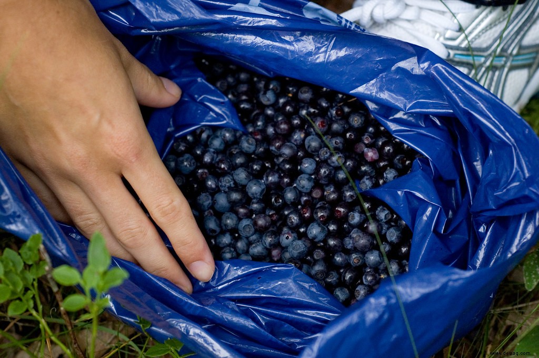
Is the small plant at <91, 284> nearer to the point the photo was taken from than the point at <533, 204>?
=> Yep
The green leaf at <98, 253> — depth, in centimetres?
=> 38.1 centimetres
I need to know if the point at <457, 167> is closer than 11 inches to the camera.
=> Nope
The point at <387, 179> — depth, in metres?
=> 0.572 metres
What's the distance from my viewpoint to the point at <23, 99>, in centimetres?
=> 50.0 centimetres
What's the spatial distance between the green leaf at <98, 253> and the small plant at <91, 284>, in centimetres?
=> 1.7 centimetres
